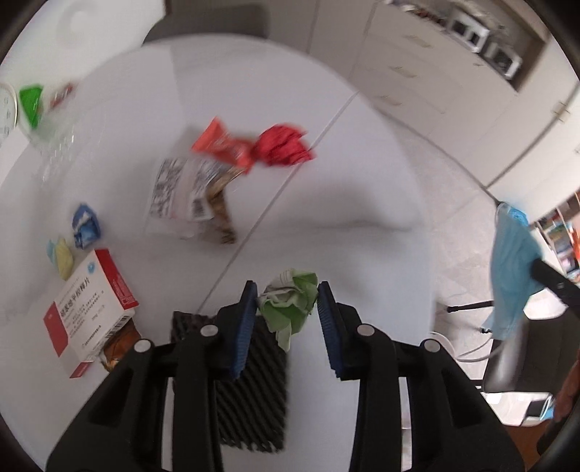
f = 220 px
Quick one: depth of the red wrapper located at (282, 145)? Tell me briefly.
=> Roughly 0.225 m.
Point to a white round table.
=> (344, 188)
